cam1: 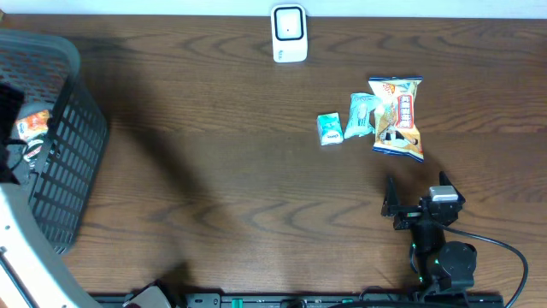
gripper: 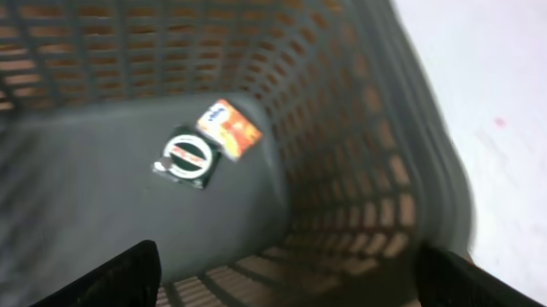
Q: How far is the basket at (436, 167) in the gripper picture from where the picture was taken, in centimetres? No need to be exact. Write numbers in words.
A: Twenty-three centimetres.
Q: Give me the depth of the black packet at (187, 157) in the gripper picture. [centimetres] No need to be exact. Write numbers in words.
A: Forty-one centimetres.
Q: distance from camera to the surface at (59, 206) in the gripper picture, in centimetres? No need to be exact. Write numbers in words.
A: Thirty-five centimetres.
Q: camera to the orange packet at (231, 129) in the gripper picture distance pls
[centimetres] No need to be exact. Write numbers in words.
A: Forty-three centimetres.
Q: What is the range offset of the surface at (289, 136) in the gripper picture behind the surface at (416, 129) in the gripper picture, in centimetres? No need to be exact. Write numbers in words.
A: Seventeen centimetres.
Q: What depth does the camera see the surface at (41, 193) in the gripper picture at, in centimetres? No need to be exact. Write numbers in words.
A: Thirty-five centimetres.
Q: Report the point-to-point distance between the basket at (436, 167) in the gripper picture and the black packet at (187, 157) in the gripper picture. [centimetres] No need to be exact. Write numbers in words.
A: Twenty-nine centimetres.
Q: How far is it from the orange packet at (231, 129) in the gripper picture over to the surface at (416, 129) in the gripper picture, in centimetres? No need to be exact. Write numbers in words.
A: Twenty-six centimetres.
